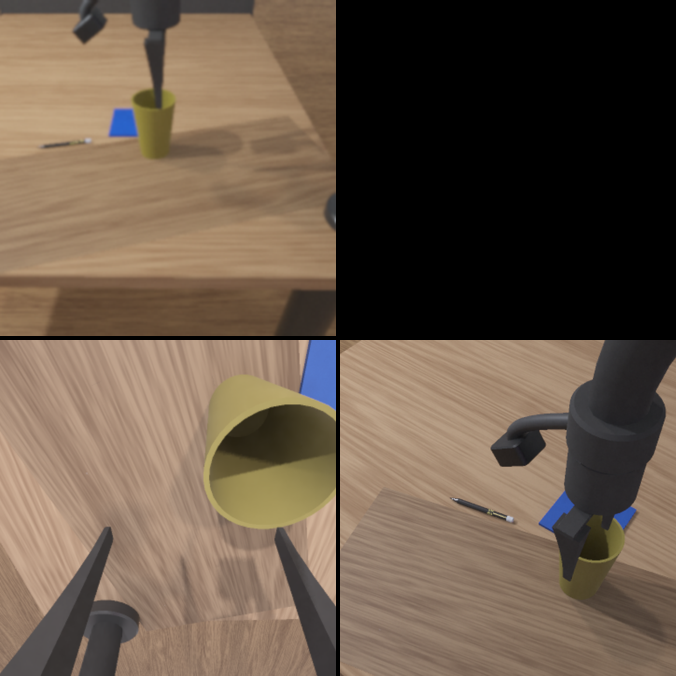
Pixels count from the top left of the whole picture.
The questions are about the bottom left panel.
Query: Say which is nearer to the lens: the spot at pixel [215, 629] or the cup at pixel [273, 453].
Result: The cup at pixel [273, 453] is the nearer one.
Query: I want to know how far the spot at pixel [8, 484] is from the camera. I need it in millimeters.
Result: Around 284 mm.
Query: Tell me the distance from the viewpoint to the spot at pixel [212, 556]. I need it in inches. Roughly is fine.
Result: I'd estimate 13 in.
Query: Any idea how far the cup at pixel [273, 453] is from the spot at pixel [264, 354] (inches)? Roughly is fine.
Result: Around 3 in, point to point.
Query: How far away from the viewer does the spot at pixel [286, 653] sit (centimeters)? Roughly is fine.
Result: 170 cm, roughly.
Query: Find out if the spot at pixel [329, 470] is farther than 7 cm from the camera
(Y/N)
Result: Y
